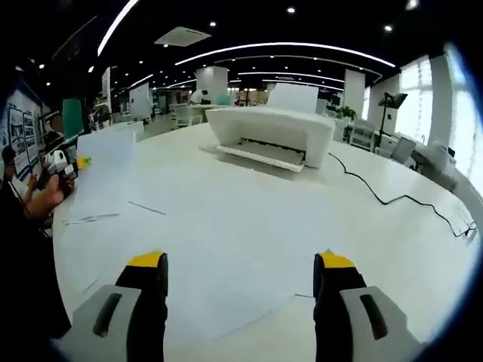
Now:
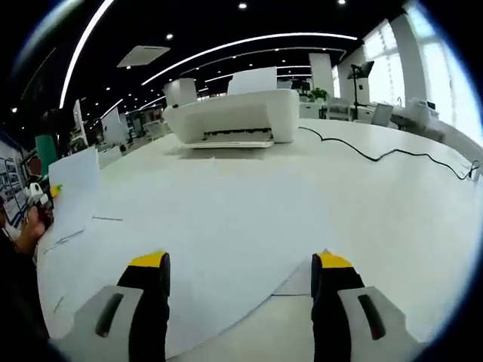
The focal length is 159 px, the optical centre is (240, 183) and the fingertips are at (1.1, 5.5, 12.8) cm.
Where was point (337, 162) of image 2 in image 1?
[353, 200]
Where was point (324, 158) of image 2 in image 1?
[344, 192]
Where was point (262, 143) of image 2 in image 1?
[294, 166]
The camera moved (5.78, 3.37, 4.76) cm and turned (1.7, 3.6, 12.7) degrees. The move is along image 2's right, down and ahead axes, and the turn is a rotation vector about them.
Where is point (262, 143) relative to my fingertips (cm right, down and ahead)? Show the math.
In image 1: (294, 166)
Lens distortion: too large to triangulate
Estimated depth ≈ 34.5 cm
Right of the camera ≈ 4.8 cm
Down from the camera ≈ -8.9 cm
Offset = (right, down, depth) - fingertips = (4.8, -8.9, 34.5) - (1.1, 5.5, 12.8) = (3.7, -14.4, 21.7) cm
Between the fingers? no
